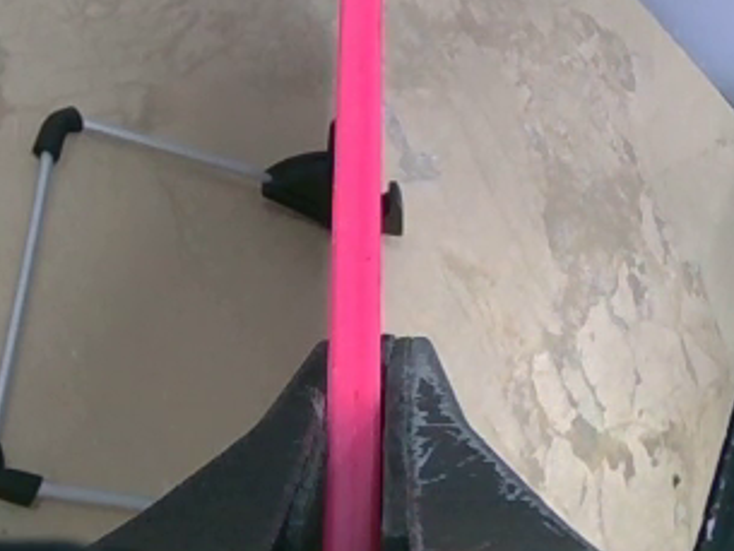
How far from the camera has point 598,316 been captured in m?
0.586

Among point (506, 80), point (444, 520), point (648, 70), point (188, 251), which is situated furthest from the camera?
point (648, 70)

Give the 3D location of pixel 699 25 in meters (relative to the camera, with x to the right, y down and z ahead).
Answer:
(0.281, -0.211, 0.844)

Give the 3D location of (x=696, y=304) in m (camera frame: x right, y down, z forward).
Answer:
(0.213, 0.018, 0.656)

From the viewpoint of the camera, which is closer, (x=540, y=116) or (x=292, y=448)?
(x=292, y=448)

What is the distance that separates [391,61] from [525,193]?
4.31 inches

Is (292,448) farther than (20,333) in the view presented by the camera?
No

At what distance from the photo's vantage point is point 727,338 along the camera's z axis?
0.657 m

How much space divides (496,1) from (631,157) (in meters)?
0.139

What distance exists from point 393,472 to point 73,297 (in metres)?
0.320

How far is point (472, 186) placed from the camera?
1.872 ft

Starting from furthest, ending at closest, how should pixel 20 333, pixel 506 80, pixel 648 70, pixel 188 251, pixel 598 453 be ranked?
pixel 648 70, pixel 506 80, pixel 598 453, pixel 188 251, pixel 20 333

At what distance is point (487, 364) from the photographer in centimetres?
51.5

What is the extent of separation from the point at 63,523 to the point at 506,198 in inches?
12.42

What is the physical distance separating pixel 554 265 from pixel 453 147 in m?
0.088

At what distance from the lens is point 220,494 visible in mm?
91

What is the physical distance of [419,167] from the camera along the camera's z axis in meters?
0.551

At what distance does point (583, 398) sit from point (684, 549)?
0.094 m

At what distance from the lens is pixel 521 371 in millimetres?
529

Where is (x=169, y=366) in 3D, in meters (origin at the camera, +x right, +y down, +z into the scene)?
(-0.075, 0.034, 0.408)

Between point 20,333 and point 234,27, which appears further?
point 234,27

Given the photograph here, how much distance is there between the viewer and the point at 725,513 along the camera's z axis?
1.852ft

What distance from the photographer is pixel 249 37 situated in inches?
20.25
